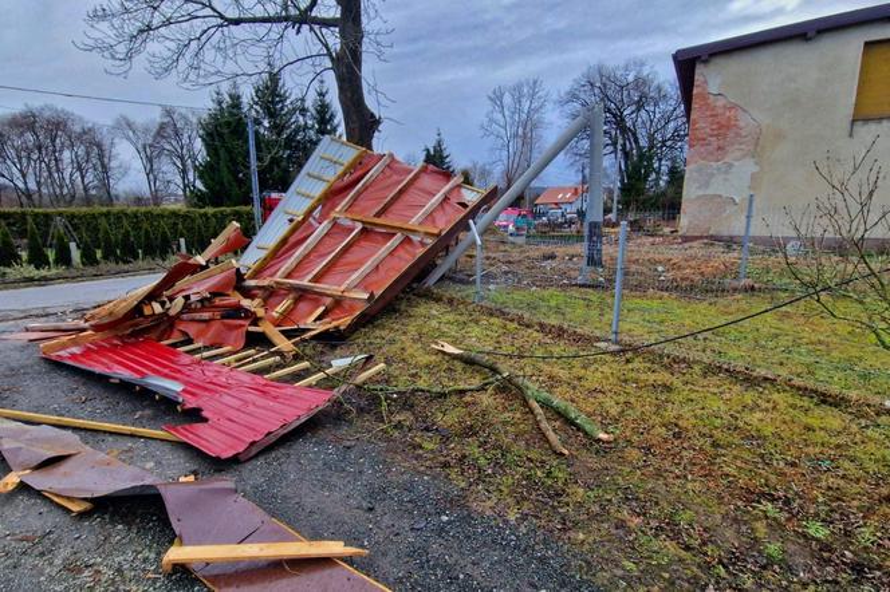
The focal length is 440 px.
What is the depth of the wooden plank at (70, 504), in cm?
241.2
